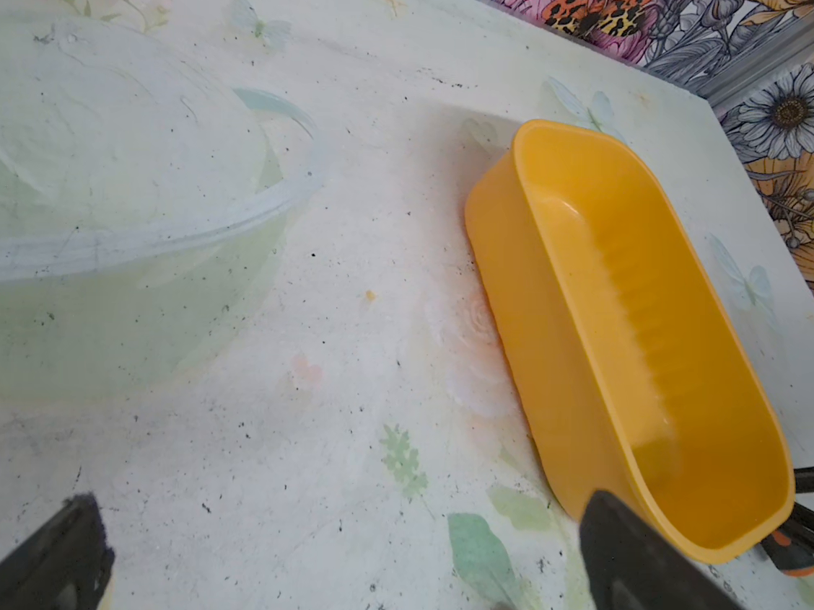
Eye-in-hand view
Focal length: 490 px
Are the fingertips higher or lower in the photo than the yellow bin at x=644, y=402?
lower
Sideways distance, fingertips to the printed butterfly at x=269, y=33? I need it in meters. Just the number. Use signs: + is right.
-0.051
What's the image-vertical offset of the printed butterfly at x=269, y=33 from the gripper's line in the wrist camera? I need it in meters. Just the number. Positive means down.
-0.062
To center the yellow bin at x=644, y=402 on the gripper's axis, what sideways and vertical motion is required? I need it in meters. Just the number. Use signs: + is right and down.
(0.224, 0.170)
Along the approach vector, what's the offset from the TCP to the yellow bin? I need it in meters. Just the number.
0.212
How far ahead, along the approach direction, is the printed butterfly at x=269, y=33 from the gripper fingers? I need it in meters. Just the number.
0.307
